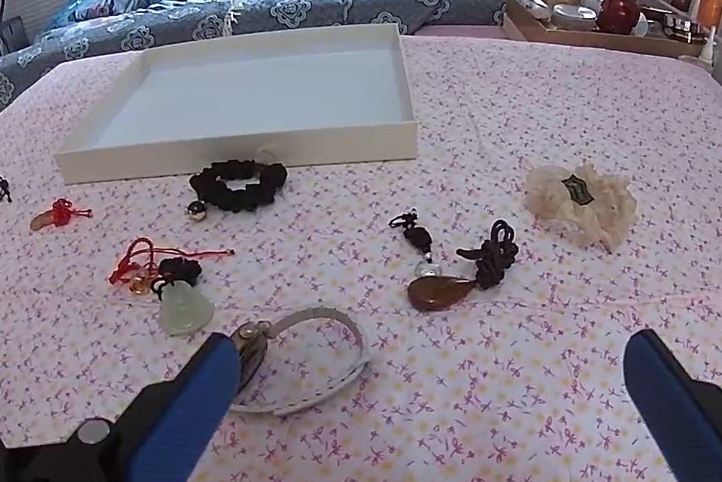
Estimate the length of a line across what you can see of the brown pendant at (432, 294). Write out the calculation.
True size ≈ 3.5 cm
Edges: (408, 294), (468, 294)
Apparent size = 468 - 408 = 60 px
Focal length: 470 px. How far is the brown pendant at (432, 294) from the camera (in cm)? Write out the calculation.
Distance = focal length × true size / apparent size = 470 × 3.5 / 60 = 27.4 cm
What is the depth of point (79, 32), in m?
0.86
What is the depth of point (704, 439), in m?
0.07
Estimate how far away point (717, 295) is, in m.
0.26
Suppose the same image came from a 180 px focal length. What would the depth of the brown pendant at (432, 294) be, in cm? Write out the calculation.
Distance = focal length × true size / apparent size = 180 × 3.5 / 60 = 10.5 cm
